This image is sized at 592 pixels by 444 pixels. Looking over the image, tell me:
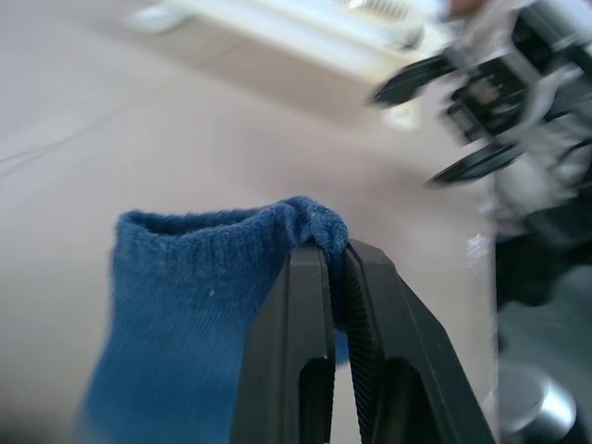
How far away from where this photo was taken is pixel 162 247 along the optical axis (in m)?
0.10

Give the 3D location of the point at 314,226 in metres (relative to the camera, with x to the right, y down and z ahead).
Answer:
(0.005, 0.001, 0.091)

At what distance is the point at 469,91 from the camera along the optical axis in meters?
0.28

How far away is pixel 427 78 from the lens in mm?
299

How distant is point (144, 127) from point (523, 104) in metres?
0.31

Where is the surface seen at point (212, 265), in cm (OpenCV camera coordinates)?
(-2.3, 1.1, 10.1)

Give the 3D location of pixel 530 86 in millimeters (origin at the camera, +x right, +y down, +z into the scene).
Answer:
(163, -96, 251)

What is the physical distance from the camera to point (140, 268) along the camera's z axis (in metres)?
0.11

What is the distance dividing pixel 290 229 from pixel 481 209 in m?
0.37

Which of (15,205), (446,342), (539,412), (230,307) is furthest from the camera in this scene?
(539,412)

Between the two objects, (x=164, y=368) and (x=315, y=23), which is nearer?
(x=164, y=368)

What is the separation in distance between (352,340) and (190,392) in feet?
0.21

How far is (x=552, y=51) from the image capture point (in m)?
0.23

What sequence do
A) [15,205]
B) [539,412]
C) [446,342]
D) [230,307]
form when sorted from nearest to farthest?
[446,342] → [230,307] → [15,205] → [539,412]

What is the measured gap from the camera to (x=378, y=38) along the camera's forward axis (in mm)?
376

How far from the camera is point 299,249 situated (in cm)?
8.6

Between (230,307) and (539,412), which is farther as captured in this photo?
(539,412)

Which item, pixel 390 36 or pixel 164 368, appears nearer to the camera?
pixel 164 368

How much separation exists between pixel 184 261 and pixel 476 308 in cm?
28.0

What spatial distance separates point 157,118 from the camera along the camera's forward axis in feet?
1.12

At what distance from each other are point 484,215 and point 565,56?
191 millimetres

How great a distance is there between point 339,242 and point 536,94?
0.809 feet

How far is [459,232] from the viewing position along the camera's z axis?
0.36m
